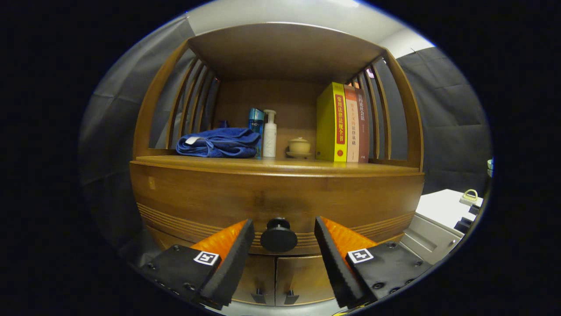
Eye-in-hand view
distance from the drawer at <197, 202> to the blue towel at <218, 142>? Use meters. A straight line from the drawer at <197, 202> to the blue towel at <218, 142> would be 0.15 m long.
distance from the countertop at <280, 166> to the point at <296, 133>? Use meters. A straight line from the countertop at <280, 166> to the point at <296, 133> would be 0.40 m long.
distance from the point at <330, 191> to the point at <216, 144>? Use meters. A straight line from the point at <330, 191> to the point at <216, 144> would be 0.23 m long.
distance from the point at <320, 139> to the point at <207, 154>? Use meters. A straight line from the point at <320, 139> to the point at <207, 154> would be 0.38 m long.
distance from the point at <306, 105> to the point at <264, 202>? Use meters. A straight line from the point at <306, 105> to the point at <264, 202> would be 0.52 m long.
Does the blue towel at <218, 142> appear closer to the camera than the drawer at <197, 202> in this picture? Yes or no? no
